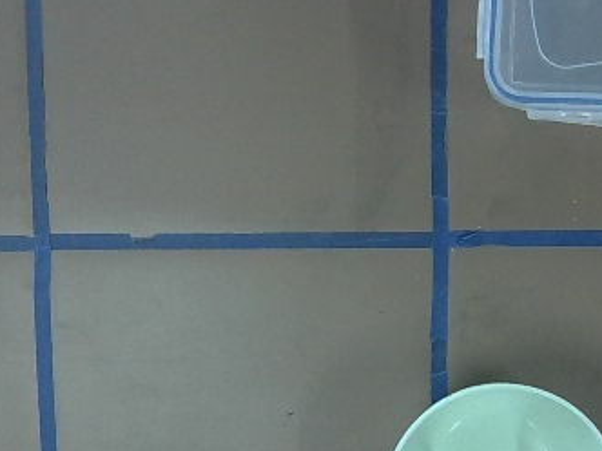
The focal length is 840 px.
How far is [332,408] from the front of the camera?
1.716 feet

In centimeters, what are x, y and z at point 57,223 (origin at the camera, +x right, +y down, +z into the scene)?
(-14.8, 0.0, 53.8)

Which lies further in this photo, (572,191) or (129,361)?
(129,361)

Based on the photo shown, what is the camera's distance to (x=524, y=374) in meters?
0.51

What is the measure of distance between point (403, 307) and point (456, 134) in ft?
0.36

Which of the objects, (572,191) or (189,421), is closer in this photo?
(572,191)

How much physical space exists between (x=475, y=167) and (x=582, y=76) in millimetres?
89

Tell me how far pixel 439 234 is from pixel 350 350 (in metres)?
0.09

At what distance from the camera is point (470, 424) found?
1.665ft

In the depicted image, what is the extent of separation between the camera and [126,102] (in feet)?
1.74

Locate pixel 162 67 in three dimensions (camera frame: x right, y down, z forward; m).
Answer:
(-0.082, -0.094, 0.527)

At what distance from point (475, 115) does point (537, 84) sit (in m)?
0.07

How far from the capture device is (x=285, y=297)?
52.4 cm

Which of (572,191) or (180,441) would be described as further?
(180,441)

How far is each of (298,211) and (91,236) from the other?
128 millimetres

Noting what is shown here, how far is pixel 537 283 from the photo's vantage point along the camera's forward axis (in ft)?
1.66

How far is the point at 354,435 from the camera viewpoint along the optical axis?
0.52 metres

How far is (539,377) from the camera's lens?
0.51 metres

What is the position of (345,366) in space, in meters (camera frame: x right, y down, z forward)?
(0.027, 0.088, 0.521)

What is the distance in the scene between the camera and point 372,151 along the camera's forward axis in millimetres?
515

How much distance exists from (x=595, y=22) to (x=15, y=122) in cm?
34.5
